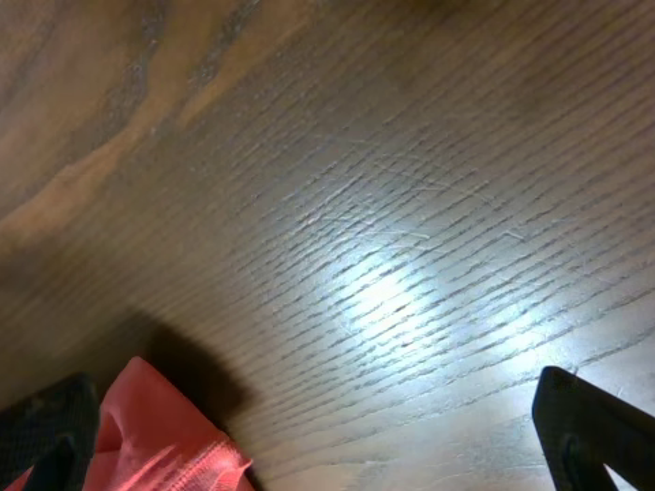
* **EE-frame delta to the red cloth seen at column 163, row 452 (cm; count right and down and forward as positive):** -6.2, +8.4, +5.8
